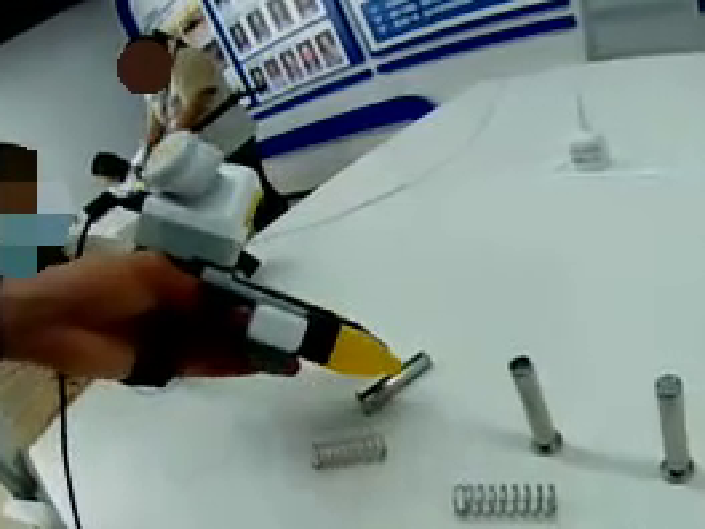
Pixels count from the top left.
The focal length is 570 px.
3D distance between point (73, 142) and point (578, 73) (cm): 406.4
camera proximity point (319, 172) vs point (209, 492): point (209, 492)
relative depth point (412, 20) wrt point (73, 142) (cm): -139.1
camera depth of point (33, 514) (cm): 95.4
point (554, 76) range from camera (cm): 106.9
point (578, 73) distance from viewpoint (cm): 101.0
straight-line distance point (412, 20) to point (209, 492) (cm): 268.2
